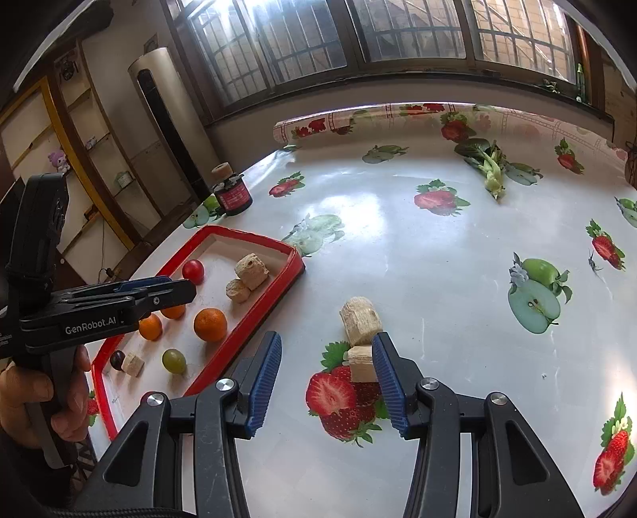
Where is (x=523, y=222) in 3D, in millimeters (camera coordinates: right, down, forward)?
(240, -63, 219)

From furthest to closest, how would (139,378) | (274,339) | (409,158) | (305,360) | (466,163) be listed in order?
(409,158), (466,163), (139,378), (305,360), (274,339)

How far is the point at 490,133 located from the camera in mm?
348

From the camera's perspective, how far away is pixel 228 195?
1.248 feet

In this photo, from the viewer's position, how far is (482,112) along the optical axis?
0.330 m

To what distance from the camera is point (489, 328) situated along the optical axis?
162mm

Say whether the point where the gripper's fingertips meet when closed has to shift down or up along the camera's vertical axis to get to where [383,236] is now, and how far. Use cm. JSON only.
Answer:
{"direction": "up", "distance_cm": 7.9}

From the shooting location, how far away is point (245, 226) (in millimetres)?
368

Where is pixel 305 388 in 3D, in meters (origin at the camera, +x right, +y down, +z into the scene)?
(-0.015, 0.088, 0.176)

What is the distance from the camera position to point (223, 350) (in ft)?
0.615

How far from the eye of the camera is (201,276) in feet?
0.957

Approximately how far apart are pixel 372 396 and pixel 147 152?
2260 mm

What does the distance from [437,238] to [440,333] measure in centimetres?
11.1

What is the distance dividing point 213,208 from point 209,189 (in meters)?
1.604

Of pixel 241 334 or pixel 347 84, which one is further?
pixel 347 84

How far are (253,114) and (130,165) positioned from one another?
104.6 cm

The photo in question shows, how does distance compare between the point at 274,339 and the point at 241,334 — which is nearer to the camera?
the point at 274,339

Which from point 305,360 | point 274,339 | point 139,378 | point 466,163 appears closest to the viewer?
point 274,339

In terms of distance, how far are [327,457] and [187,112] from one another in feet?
6.906

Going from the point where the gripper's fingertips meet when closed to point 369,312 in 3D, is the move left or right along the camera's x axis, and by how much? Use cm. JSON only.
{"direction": "right", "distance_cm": 3.2}

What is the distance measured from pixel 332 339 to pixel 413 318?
0.069m

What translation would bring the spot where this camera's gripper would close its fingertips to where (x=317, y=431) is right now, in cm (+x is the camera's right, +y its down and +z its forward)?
(-0.6, 7.6, 2.1)

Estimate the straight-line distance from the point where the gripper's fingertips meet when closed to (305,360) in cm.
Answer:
7.3

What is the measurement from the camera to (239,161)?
1832 mm

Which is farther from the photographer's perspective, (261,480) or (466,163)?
(466,163)

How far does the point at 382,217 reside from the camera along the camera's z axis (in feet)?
0.946

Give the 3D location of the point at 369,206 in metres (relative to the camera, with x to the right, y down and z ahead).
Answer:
(0.059, -0.089, 0.311)
